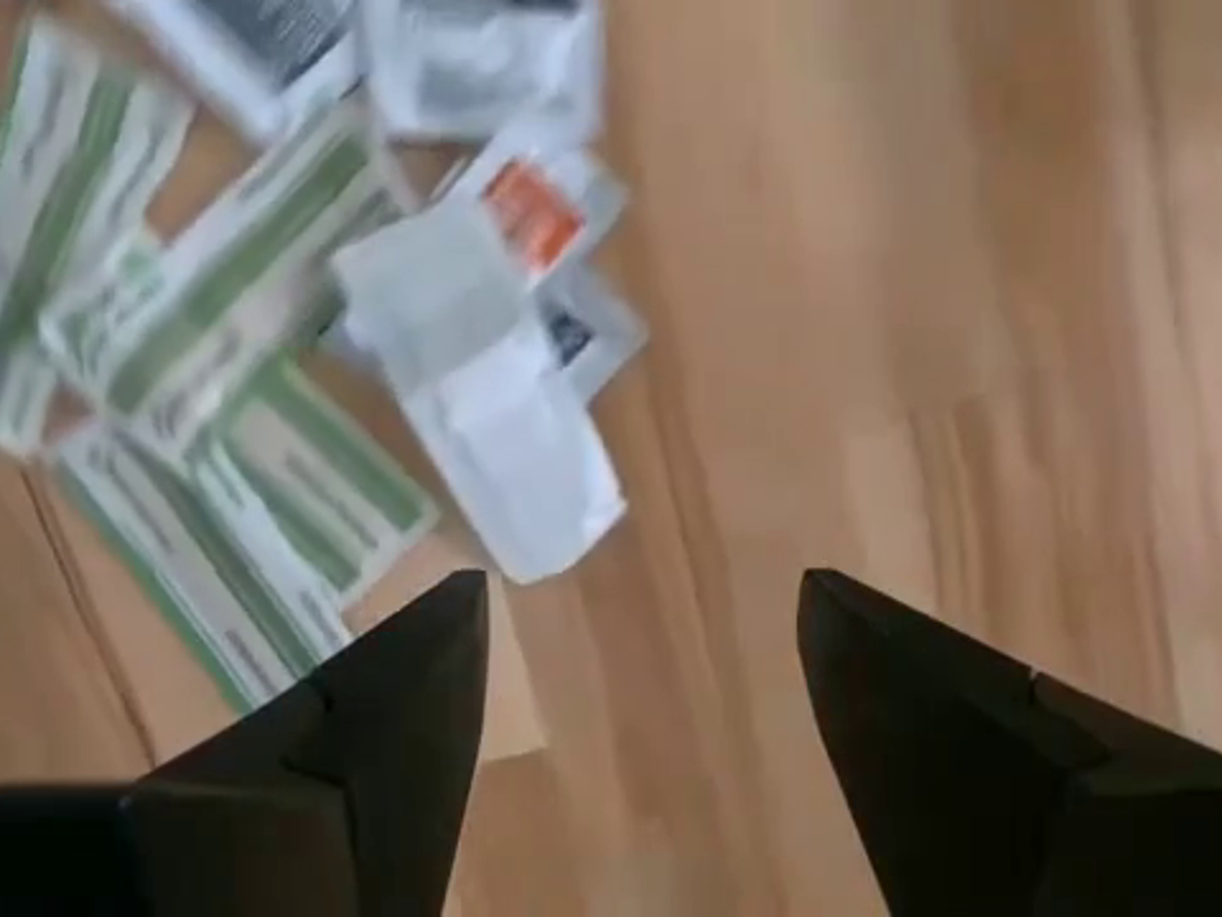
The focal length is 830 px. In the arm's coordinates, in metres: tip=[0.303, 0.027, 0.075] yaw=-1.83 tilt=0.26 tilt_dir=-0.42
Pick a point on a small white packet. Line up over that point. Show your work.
Small white packet: at (266, 52)
Where the gripper would land: (610, 502)
Offset right in the image ≈ -0.073 m
Offset up in the image ≈ 0.096 m
Image right, in the arm's axes = (cos(yaw), sin(yaw)) = (cos(-1.83), sin(-1.83)) = (-0.256, -0.967)
Image up, in the arm's axes = (-sin(yaw), cos(yaw)) = (0.967, -0.256)
Move = offset right * image right + offset up * image up = -0.073 * (-0.256, -0.967) + 0.096 * (0.967, -0.256) = (0.112, 0.046) m
Target = tip + move = (0.303, 0.027) + (0.112, 0.046) = (0.415, 0.073) m
Distance to move = sqrt(0.112^2 + 0.046^2) = 0.121 m
Lined up before moving (within 0.02 m)? 0.121 >= 0.02, so no
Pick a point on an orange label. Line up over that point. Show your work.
Orange label: at (538, 217)
Where the gripper would land: (610, 502)
Offset right in the image ≈ -0.017 m
Offset up in the image ≈ 0.063 m
Image right, in the arm's axes = (cos(yaw), sin(yaw)) = (cos(-1.83), sin(-1.83)) = (-0.256, -0.967)
Image up, in the arm's axes = (-sin(yaw), cos(yaw)) = (0.967, -0.256)
Move = offset right * image right + offset up * image up = -0.017 * (-0.256, -0.967) + 0.063 * (0.967, -0.256) = (0.065, 0.000) m
Target = tip + move = (0.303, 0.027) + (0.065, 0.000) = (0.368, 0.027) m
Distance to move = sqrt(0.065^2 + 0.000^2) = 0.065 m
Lined up before moving (within 0.02 m)? 0.065 >= 0.02, so no
